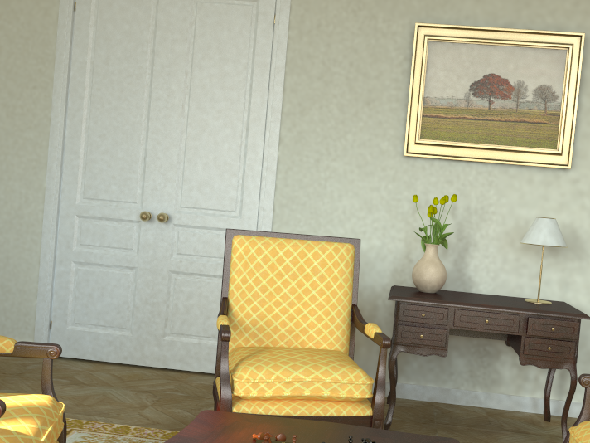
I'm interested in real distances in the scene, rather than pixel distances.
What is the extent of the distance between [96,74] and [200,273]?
1.57 m

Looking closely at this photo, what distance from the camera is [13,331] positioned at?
5.32 metres

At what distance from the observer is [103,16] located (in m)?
5.21

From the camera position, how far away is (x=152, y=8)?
515cm

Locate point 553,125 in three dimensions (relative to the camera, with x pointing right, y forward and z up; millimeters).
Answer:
(1683, 4713, 625)

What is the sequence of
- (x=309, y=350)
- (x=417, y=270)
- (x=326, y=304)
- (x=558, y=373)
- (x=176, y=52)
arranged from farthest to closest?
(x=176, y=52)
(x=558, y=373)
(x=417, y=270)
(x=326, y=304)
(x=309, y=350)

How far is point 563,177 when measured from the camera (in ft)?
15.5

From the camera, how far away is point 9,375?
4.75m

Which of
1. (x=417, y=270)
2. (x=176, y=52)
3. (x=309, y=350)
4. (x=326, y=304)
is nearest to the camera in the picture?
(x=309, y=350)

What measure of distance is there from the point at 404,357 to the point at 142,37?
2.83 m

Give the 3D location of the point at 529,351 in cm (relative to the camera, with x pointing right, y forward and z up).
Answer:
(130, 400, -72)

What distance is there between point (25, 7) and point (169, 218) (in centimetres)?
180

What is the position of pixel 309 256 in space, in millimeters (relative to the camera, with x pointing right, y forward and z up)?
(70, 3534, -170)

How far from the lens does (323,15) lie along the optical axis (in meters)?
4.95

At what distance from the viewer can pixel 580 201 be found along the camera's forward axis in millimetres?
4702

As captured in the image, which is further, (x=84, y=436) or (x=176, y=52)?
(x=176, y=52)

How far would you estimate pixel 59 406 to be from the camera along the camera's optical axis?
2361mm

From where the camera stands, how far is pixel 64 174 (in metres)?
5.26

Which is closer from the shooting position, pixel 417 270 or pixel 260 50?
pixel 417 270

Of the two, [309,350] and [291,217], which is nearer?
[309,350]

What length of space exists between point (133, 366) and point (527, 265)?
110 inches

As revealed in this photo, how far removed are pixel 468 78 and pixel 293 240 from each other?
1971mm

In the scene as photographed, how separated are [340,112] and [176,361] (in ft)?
6.73
